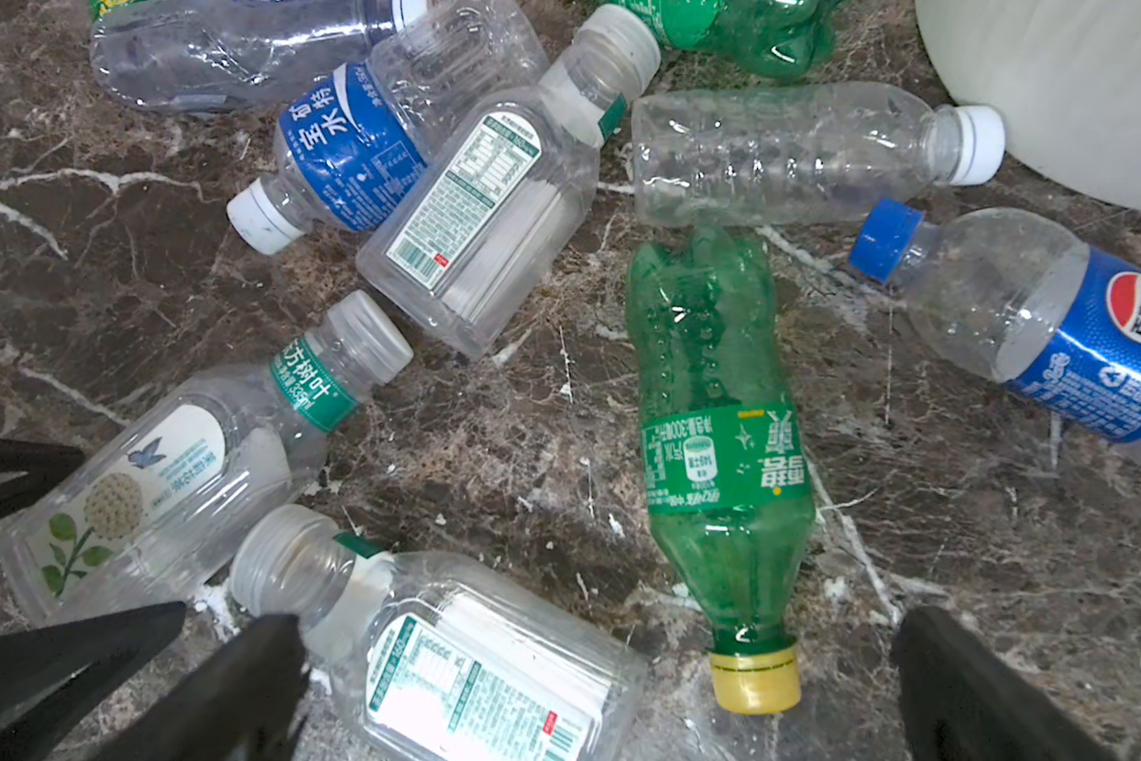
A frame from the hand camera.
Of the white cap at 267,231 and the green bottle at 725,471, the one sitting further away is the white cap.
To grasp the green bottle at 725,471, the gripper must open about 5.6 centimetres.
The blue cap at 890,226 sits 24.5 centimetres from the camera.
